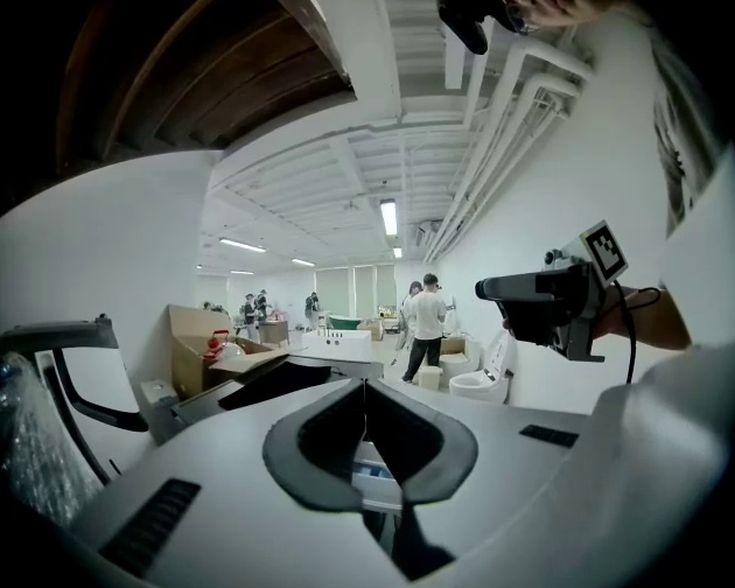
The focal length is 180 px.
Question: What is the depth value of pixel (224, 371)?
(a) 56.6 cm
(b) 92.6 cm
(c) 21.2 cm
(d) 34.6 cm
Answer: a

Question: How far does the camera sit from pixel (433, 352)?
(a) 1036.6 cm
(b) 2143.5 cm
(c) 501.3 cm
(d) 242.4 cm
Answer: d

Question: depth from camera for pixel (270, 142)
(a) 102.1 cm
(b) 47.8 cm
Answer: a

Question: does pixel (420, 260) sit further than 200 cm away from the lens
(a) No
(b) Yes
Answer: b

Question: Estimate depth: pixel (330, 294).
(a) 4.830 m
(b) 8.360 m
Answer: a

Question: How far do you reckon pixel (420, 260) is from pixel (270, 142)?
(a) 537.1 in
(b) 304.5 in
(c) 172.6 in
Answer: c

